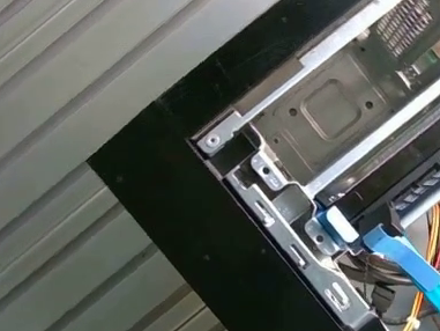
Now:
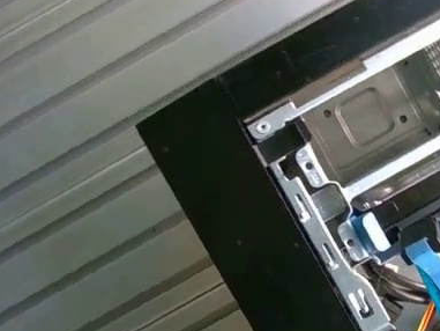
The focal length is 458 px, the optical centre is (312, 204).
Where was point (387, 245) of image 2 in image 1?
[355, 236]
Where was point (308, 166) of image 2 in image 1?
[266, 170]
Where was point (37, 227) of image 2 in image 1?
[29, 271]
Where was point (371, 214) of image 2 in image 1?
[334, 208]
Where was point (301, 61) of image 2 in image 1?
[237, 70]
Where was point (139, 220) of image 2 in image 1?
[127, 248]
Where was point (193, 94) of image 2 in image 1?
[137, 120]
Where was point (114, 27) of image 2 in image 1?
[70, 62]
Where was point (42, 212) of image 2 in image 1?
[31, 255]
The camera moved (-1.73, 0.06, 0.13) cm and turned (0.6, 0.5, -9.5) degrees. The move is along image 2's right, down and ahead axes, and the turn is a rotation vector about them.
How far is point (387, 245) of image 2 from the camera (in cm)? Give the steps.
Match in image 1: (355, 236)
Lens distortion: small
Without the rotation = (355, 236) rotated by (-0.6, -0.5, 9.5) degrees = (345, 247)
Parallax in x = 345 - 387 = -42 px
Pixels from centre = 345 - 312 = 33 px
Depth = (focal length * move right - pixels from centre * move ahead) / parallax = (458 * (-1.73) - 33 * 0.13) / (-42) = (-792.34 - 4.29) / (-42) = -796.63 / (-42) = 19.0 cm
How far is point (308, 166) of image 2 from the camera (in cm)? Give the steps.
Match in image 1: (266, 170)
Lens distortion: small
Without the rotation = (266, 170) rotated by (-0.6, -0.5, 9.5) degrees = (268, 167)
Parallax in x = 268 - 308 = -40 px
Pixels from centre = 268 - 312 = -44 px
Depth = (focal length * move right - pixels from centre * move ahead) / parallax = (458 * (-1.73) - (-44) * 0.13) / (-40) = (-792.34 - (-5.72)) / (-40) = -786.62 / (-40) = 19.7 cm
